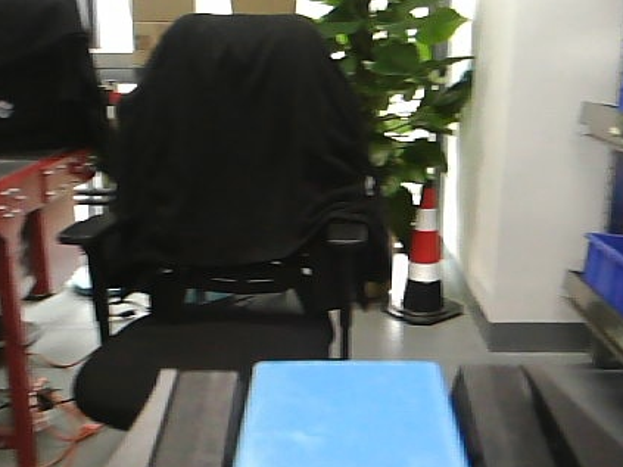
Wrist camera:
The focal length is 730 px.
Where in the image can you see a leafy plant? (391, 27)
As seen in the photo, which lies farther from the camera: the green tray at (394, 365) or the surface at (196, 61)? I can't tell, because I don't see any green tray.
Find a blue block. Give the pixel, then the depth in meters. (354, 461), 0.09 m
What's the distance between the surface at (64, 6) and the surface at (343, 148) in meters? 0.81 m
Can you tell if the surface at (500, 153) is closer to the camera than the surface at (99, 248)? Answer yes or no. no
